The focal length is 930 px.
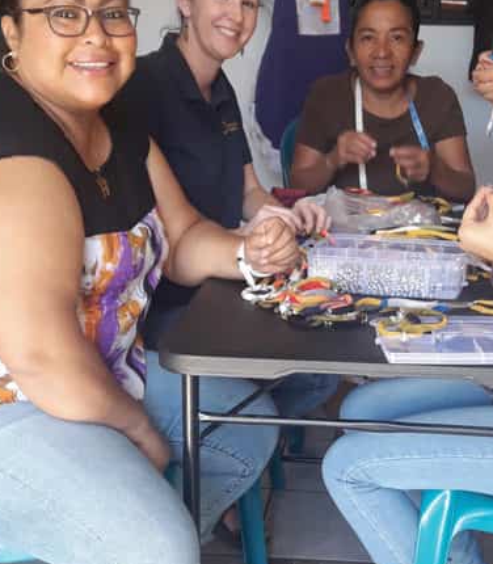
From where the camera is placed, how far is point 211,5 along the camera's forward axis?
2059mm

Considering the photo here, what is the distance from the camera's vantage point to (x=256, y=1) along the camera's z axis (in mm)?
2103

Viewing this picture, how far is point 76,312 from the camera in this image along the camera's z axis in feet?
4.61

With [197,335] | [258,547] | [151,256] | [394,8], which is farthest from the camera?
[394,8]

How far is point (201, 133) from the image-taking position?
6.80 ft

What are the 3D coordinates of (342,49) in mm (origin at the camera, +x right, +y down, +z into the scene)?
(387, -936, 3721)

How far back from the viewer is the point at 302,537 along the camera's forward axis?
2257 mm

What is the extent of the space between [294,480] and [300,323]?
123 cm

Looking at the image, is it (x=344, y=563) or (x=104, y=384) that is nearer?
(x=104, y=384)

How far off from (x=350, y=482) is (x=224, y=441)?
0.96 feet

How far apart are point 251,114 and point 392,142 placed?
5.15 ft

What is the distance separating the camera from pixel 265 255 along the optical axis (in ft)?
5.32

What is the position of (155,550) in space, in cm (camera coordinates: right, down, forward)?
(-13, 38, 136)

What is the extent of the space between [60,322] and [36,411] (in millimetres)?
180

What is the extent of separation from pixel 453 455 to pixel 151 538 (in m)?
0.48

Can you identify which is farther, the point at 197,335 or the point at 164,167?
the point at 164,167

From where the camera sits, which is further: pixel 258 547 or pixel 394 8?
pixel 394 8

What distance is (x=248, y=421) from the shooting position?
140cm

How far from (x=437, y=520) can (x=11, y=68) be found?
99 centimetres

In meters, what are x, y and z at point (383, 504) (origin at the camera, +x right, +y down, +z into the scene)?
(0.23, 0.37, 1.56)

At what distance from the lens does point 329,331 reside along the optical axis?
1.36m

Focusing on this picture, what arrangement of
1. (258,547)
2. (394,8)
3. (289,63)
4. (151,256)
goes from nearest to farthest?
(151,256) → (258,547) → (394,8) → (289,63)

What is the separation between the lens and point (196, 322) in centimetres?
142
